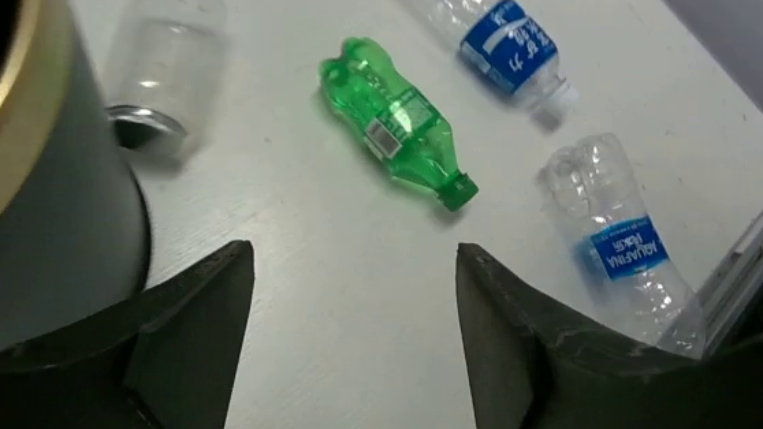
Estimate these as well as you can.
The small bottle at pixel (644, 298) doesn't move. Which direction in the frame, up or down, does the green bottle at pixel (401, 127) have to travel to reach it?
down

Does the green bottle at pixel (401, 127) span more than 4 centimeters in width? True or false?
true

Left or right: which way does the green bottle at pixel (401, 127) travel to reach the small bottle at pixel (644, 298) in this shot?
right

